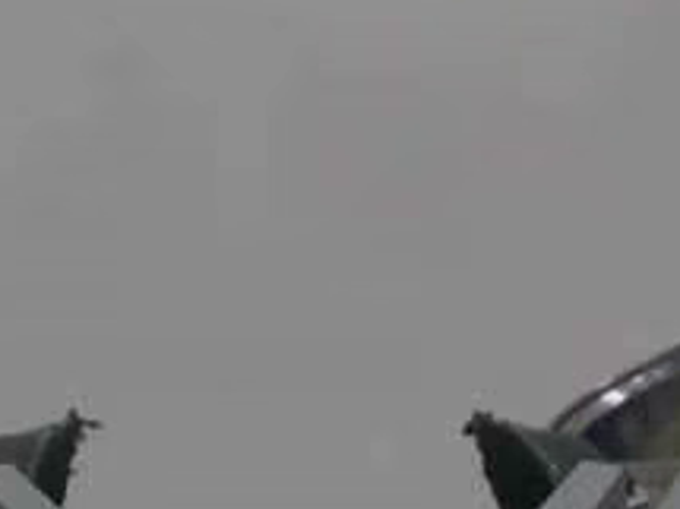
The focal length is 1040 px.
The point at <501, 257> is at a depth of 71 cm.
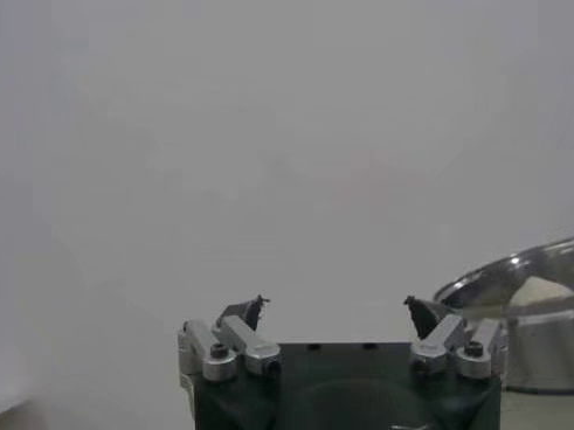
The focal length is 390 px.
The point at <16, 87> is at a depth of 70 cm.
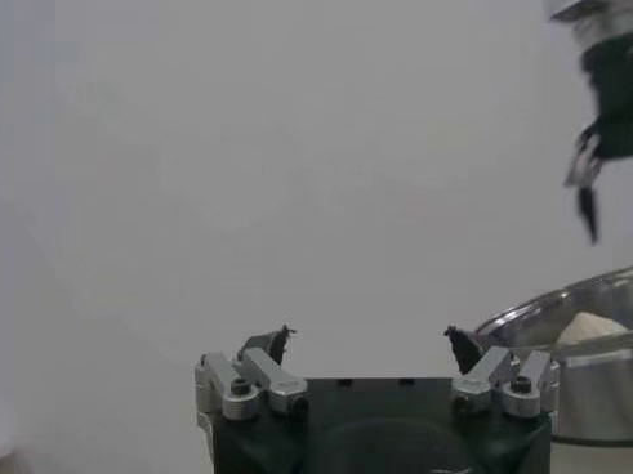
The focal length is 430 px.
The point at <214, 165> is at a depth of 68 cm.
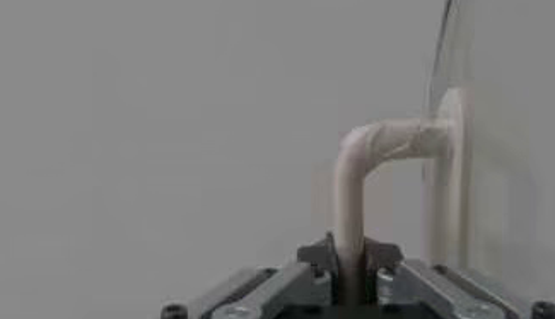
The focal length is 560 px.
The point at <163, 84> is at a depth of 54 cm.
